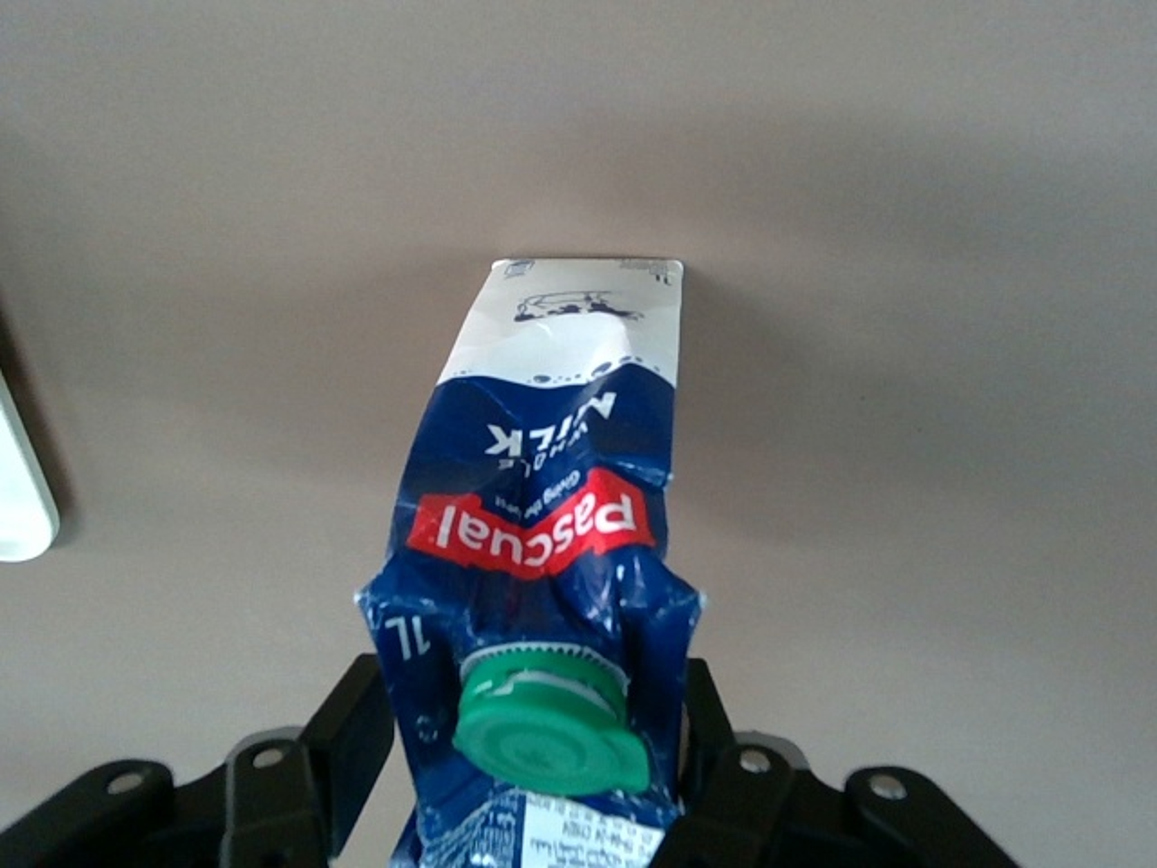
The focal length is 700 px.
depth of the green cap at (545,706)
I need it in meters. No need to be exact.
About 0.12 meters from the camera.
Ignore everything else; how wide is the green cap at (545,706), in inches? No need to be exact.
Somewhere near 1 inch.
